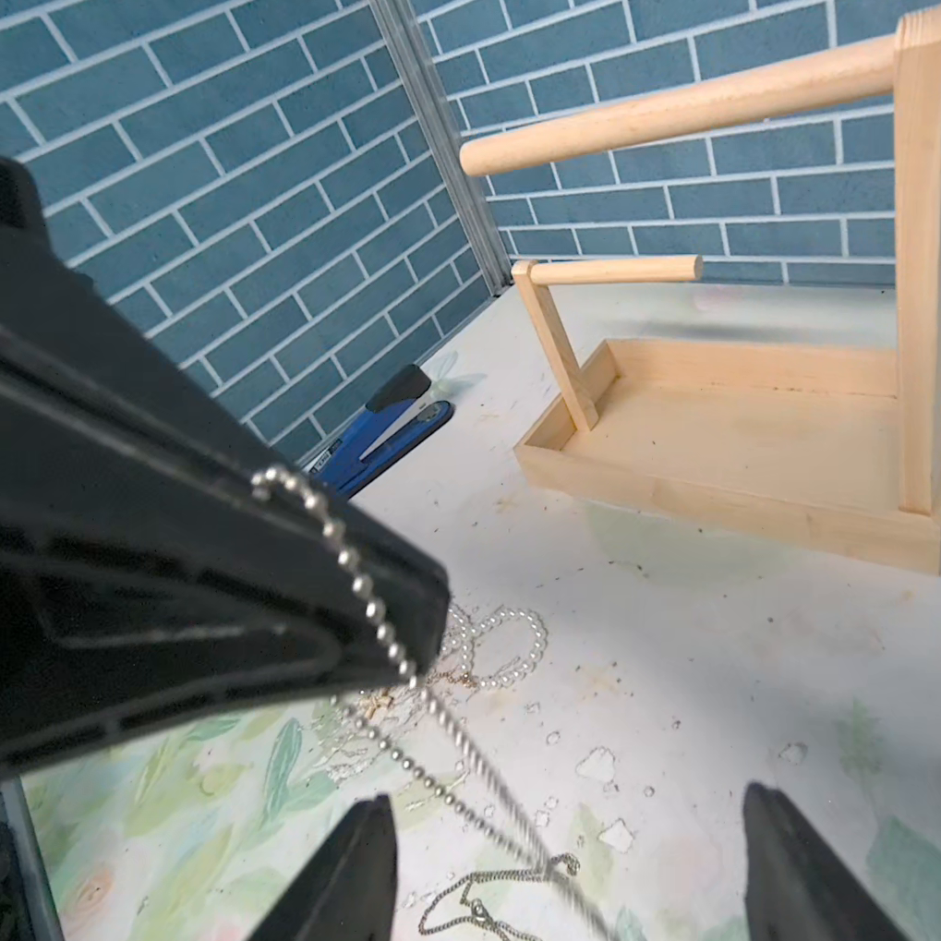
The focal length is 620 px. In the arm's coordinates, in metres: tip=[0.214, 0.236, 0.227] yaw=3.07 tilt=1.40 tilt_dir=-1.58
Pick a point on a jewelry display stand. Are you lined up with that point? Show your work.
Jewelry display stand: at (761, 456)
Spot straight below the gripper: below the picture
Gap right in the picture ~ 0.084 m
Gap up in the picture ~ 0.325 m
Picture right, in the arm's axes = (cos(yaw), sin(yaw)) = (cos(3.07), sin(3.07)) = (-0.997, 0.072)
Picture up, in the arm's axes = (-sin(yaw), cos(yaw)) = (-0.072, -0.997)
Move = gap right * picture right + gap up * picture up = 0.084 * (-0.997, 0.072) + 0.325 * (-0.072, -0.997) = (-0.107, -0.318) m
Target = tip + move = (0.214, 0.236) + (-0.107, -0.318) = (0.107, -0.082) m
Length of the move = sqrt((-0.107)**2 + (-0.318)**2) = 0.336 m
Lined up (within 0.02 m)? 0.336 >= 0.02, so no
